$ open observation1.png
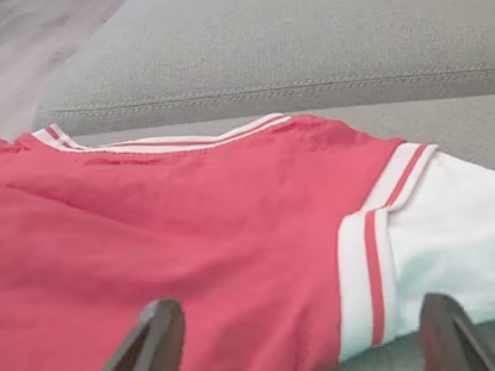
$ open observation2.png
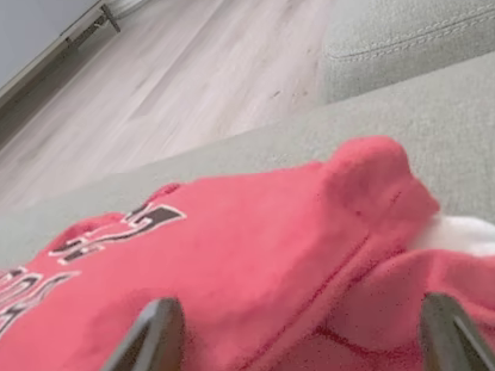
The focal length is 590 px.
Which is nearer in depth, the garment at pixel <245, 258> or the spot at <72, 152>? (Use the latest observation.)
the garment at pixel <245, 258>
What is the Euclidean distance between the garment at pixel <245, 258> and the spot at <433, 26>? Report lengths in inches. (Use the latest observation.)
15.0 in
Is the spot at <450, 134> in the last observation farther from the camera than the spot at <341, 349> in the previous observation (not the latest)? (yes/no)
yes
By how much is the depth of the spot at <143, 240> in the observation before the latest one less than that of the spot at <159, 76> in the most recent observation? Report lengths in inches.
71.7 in
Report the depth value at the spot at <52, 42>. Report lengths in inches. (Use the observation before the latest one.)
87.7 in
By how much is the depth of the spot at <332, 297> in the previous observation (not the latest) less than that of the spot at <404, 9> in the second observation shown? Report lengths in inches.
11.4 in
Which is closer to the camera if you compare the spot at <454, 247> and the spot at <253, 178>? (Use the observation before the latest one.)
the spot at <454, 247>
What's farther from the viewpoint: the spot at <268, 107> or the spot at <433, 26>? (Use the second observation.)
the spot at <268, 107>
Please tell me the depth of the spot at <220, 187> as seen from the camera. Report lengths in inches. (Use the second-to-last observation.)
11.0 in
